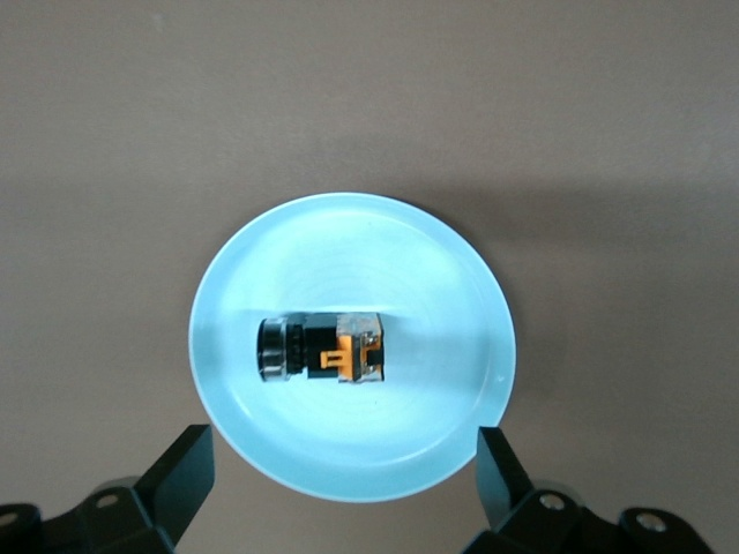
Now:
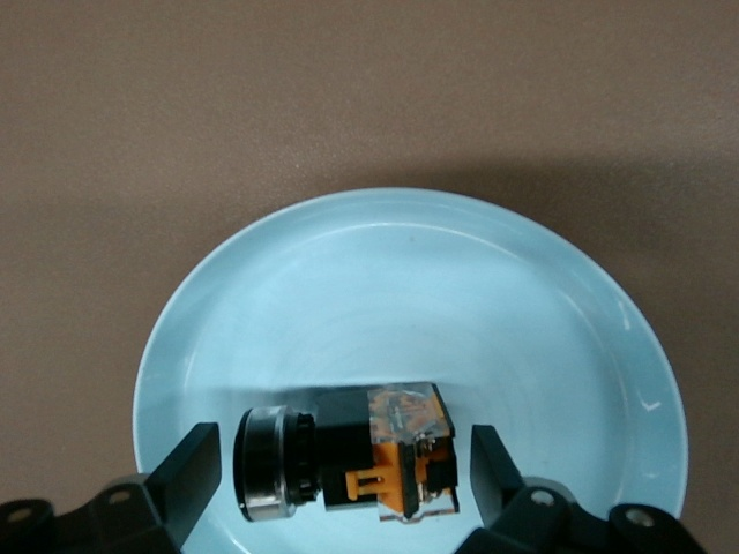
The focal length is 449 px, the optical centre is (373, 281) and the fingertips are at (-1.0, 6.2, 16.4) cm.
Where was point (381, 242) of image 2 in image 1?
[352, 225]
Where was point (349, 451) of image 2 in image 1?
[323, 339]
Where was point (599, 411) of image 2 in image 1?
[475, 338]
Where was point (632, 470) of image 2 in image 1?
[489, 375]
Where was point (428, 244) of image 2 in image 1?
[381, 227]
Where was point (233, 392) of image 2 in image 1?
[252, 311]
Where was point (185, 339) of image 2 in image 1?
[225, 277]
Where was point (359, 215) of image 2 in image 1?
[340, 207]
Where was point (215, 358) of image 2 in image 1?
[242, 290]
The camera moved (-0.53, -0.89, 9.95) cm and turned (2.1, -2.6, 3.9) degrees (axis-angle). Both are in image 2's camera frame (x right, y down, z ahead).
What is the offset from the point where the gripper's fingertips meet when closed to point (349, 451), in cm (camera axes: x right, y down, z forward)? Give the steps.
In image 1: (323, 339)
Lens distortion: small
Without the rotation = (323, 339) rotated by (-2.1, 2.6, -3.9) degrees = (348, 358)
Shift in y = 358 - 451 = -93 px
Pixels from centre = 358 - 281 = 77 px
Depth = (focal length * move down - pixels from centre * move ahead) / shift = (449 * (-0.89) - 77 * 9.95) / (-93) = (-399.61 - 766.15) / (-93) = -1165.76 / (-93) = 12.5 cm
Right of the camera = (x - centre x) * depth / focal length = (349 - 373) * 12.5 / 449 = -0.7 cm
Down from the camera = (y - centre y) * depth / focal length = (451 - 281) * 12.5 / 449 = 4.7 cm
Offset = (right, down, depth) - fingertips = (-0.7, 4.7, 12.5) - (-1.0, 6.2, 16.4) = (0.3, -1.5, -3.9) cm
If I closed now, would that point be between the fingertips? maybe
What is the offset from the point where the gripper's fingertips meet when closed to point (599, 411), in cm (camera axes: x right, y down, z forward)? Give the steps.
In image 1: (475, 338)
Lens distortion: small
Without the rotation = (475, 338) rotated by (-2.1, 2.6, -3.9) degrees = (502, 348)
Shift in x = 502 - 599 = -97 px
Pixels from centre = 502 - 373 = 129 px
Depth = (focal length * move right - pixels from centre * move ahead) / shift = (449 * (-0.53) - 129 * 9.95) / (-97) = (-237.97 - 1283.55) / (-97) = -1521.52 / (-97) = 15.7 cm
Right of the camera = (x - centre x) * depth / focal length = (599 - 373) * 15.7 / 449 = 7.9 cm
Down from the camera = (y - centre y) * depth / focal length = (411 - 281) * 15.7 / 449 = 4.5 cm
Offset = (right, down, depth) - fingertips = (7.9, 4.5, 15.7) - (-1.0, 6.2, 16.4) = (8.9, -1.7, -0.7) cm
If I closed now, would that point be between the fingertips? no
